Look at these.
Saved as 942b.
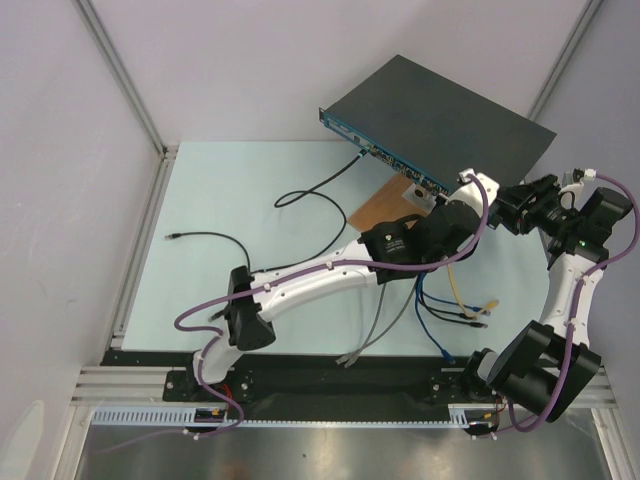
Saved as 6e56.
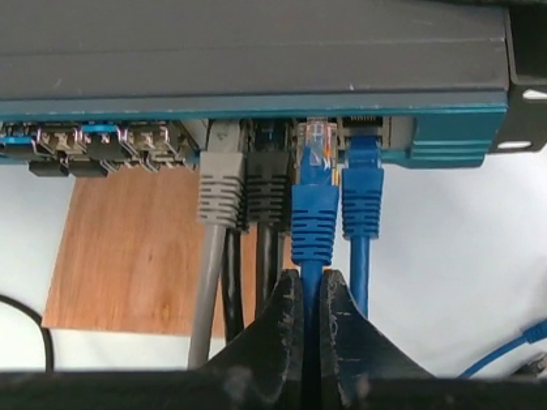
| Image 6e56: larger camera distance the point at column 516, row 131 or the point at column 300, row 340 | the point at column 516, row 131 |
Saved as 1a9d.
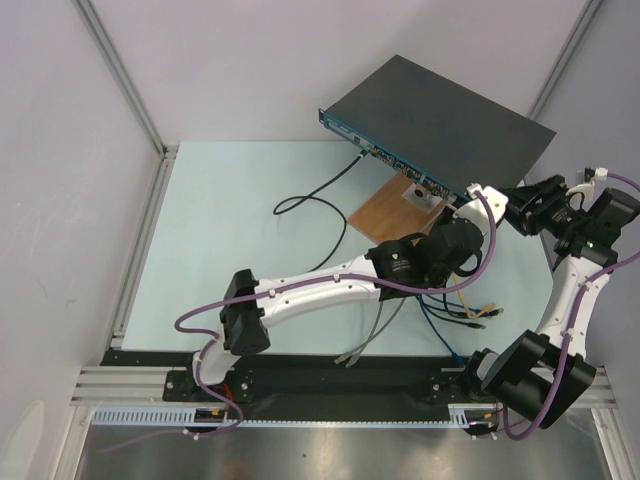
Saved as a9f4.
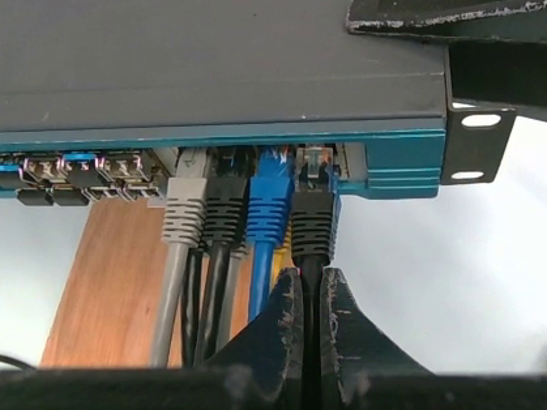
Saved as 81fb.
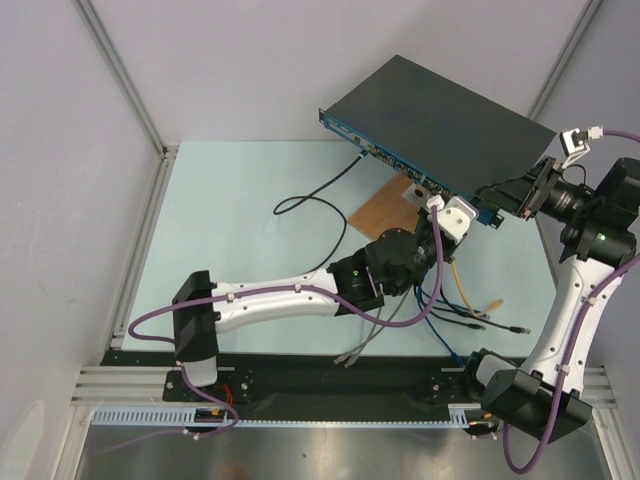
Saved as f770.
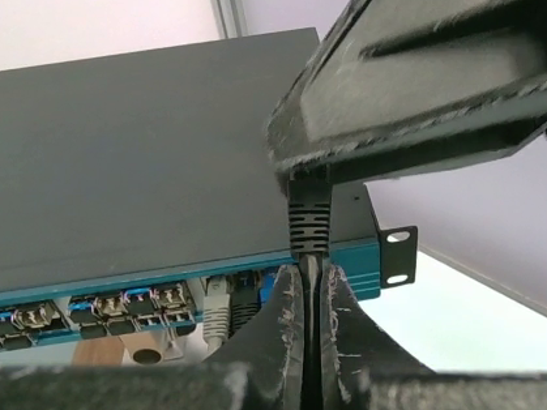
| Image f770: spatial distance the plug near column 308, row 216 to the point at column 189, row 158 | 7.4 inches |
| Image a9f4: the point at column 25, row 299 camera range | 20.4 inches |
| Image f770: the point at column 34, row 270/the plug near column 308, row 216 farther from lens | the point at column 34, row 270 |
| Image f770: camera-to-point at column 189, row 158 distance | 13.0 inches |
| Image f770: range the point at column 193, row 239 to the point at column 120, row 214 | 2.1 inches |
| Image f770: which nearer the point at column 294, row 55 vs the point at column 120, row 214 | the point at column 120, row 214 |
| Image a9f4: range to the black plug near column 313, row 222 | 6.0 inches |
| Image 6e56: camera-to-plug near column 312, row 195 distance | 5.5 inches |
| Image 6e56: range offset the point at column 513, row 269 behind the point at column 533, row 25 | 10.0 inches |
